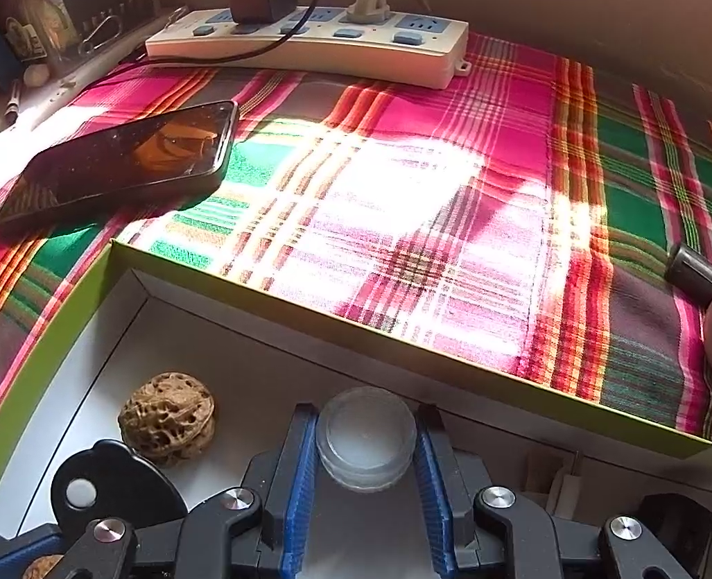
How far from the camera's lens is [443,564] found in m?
0.066

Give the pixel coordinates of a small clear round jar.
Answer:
[367, 446]

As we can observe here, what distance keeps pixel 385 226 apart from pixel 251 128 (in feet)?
0.357

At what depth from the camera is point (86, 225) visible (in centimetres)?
19.0

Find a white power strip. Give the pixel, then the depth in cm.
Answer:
[310,43], 24.4 cm

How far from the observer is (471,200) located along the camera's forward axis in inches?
7.17

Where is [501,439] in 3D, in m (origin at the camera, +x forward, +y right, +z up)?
(0.119, 0.044, -0.046)

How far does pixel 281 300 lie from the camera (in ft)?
0.372

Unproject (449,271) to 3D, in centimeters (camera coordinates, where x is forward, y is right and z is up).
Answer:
(16.0, 3.5, 0.7)

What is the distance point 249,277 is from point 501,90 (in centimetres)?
20.0

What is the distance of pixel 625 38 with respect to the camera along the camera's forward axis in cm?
27.2

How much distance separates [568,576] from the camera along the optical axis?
0.195ft

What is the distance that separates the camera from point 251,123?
229 millimetres

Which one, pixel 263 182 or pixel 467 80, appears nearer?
pixel 263 182

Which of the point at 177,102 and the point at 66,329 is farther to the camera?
the point at 177,102

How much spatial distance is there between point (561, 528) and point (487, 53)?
31.3cm

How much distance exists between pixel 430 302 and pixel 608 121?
0.195 m

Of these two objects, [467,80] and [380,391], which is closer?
[380,391]

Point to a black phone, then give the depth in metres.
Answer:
(123, 164), 0.200 metres

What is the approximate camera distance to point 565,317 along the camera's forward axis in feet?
0.480
